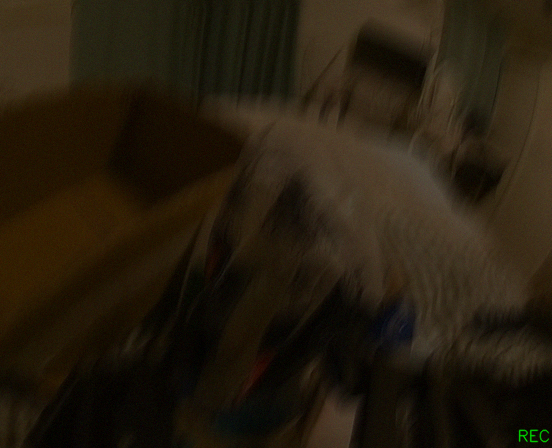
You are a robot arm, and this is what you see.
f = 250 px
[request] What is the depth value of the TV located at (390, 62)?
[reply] 1737 millimeters
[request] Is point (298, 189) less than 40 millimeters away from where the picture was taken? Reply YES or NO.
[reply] NO
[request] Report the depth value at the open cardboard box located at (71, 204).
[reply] 241 millimeters
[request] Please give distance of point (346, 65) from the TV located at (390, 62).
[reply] 428 millimeters
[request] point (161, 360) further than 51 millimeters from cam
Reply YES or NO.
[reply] YES
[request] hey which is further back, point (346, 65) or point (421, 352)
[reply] Point (346, 65)
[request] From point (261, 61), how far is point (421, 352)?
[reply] 2415 millimeters
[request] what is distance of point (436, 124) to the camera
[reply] 1777 millimeters
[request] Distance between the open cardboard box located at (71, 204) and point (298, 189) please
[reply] 320 millimeters
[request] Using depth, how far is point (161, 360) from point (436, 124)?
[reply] 2478 millimeters
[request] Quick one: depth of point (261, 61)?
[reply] 1942 millimeters
